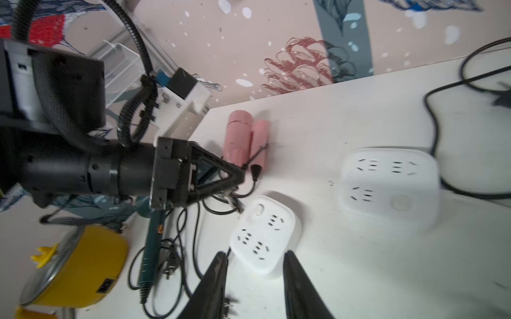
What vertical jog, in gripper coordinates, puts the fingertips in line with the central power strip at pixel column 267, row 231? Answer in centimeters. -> 12.5 down
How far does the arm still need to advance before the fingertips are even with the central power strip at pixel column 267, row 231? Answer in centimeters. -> 13.1
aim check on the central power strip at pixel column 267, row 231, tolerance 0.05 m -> no
